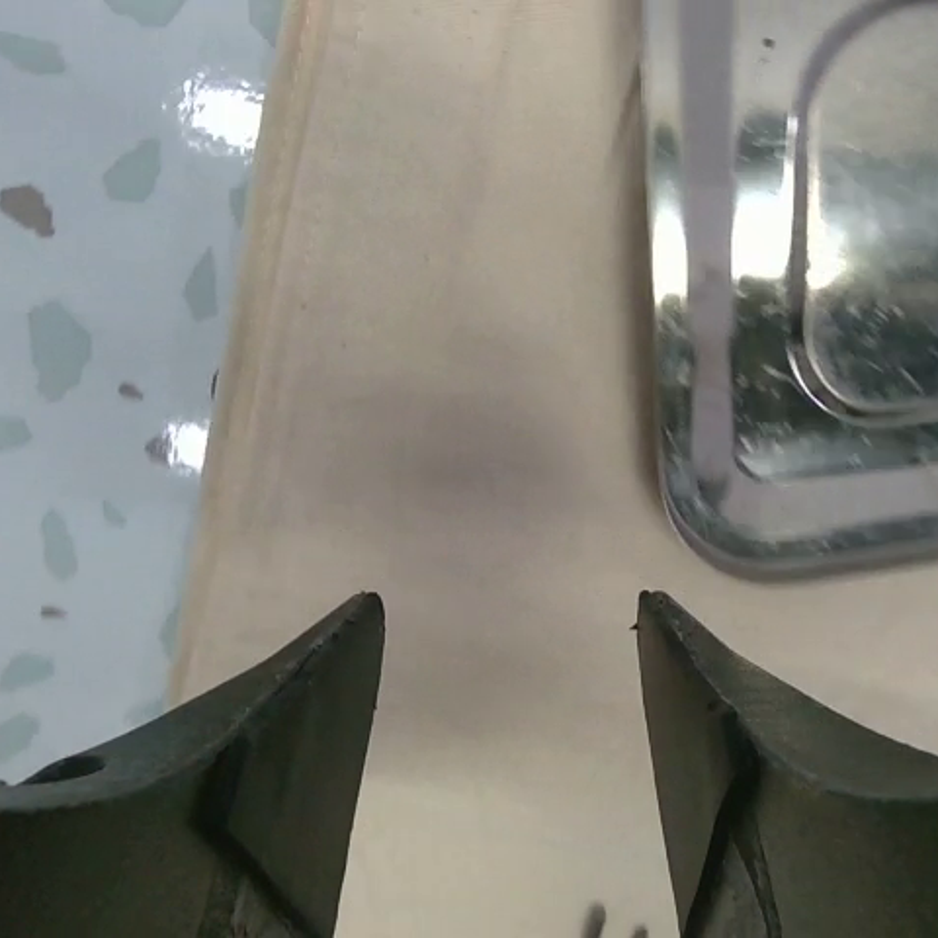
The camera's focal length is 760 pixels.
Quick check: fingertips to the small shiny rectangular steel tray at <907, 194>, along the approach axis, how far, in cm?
8 centimetres
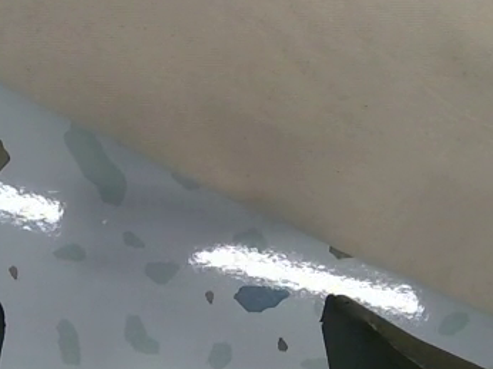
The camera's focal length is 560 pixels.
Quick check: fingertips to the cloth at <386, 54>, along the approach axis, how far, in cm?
8 centimetres
